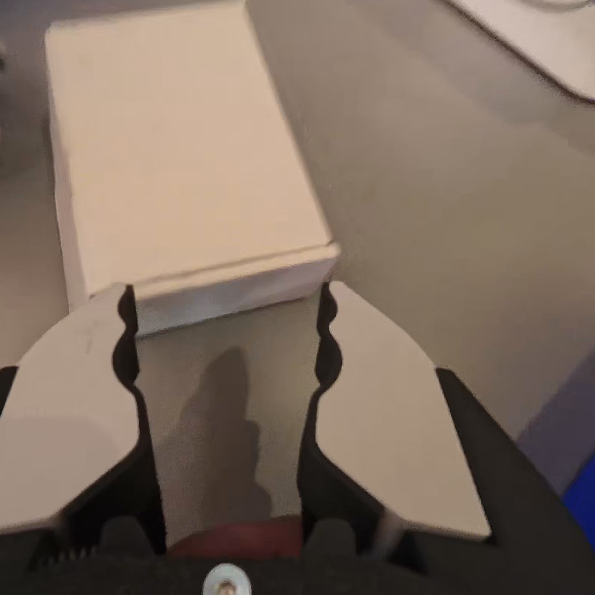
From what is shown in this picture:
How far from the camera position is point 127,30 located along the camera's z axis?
19.6 centimetres

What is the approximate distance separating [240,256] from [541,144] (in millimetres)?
239

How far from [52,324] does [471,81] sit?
0.319 m

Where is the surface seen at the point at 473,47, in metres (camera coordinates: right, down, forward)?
(0.121, -0.179, 0.324)

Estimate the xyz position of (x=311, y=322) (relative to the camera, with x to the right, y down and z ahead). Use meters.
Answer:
(0.004, 0.014, 0.221)

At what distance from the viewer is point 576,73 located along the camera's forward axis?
0.325 m

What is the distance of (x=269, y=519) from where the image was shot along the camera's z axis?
0.595ft

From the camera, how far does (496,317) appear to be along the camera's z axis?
0.804ft

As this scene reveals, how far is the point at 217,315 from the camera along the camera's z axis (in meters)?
0.203

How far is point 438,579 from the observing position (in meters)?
0.056

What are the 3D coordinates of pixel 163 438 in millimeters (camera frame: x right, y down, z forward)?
(-67, 69, 183)

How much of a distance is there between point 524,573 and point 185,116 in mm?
196

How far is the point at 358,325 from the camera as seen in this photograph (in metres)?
0.107

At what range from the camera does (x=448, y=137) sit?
28.8 cm

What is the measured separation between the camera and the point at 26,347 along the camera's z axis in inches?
7.21
